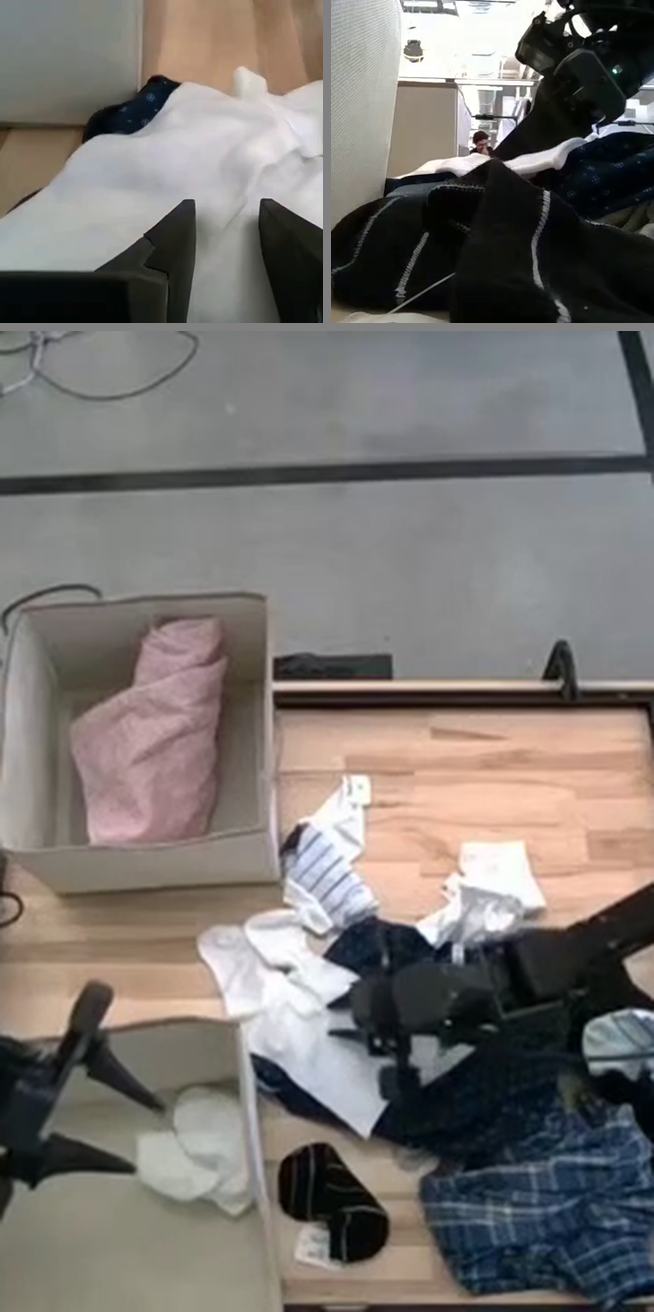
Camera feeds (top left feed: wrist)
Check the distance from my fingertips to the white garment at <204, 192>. 1.7 cm
